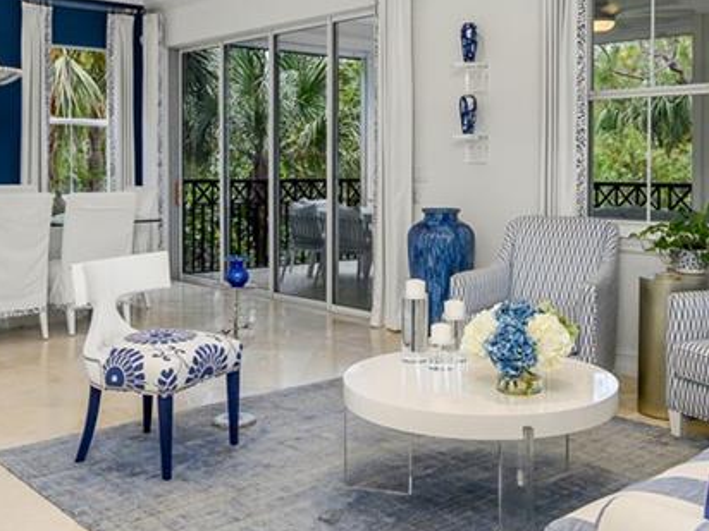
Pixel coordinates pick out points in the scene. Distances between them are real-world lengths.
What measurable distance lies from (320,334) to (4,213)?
7.21ft

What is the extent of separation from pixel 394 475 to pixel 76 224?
3351mm

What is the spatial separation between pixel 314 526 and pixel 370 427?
1.11m

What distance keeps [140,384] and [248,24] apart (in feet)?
16.2

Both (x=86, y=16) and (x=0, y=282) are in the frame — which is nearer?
(x=0, y=282)

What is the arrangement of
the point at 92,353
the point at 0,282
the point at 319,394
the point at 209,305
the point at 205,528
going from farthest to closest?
the point at 209,305
the point at 0,282
the point at 319,394
the point at 92,353
the point at 205,528

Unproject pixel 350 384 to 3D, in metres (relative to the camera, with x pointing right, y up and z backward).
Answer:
(-0.01, -0.39, -3.14)

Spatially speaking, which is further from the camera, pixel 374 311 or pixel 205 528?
pixel 374 311

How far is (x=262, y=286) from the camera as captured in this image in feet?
26.6

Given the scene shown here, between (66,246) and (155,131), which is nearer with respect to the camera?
(66,246)

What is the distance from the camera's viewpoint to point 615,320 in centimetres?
476

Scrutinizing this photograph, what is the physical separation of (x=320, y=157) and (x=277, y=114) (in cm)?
61

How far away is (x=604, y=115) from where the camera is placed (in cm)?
523

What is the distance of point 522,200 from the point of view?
5.54 m

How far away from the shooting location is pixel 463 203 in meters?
5.94

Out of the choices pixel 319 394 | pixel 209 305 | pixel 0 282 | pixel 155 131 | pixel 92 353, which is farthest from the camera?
pixel 155 131

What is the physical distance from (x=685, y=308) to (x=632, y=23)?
1.92m

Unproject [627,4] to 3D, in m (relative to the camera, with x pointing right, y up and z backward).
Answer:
(1.55, 1.49, -5.02)

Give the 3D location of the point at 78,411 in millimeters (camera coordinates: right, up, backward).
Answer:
(-1304, -675, -4478)

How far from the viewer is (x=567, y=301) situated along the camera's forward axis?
469 cm

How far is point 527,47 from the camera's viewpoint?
17.7ft

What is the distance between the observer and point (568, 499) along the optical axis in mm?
3311

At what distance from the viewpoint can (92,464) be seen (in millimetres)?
3710
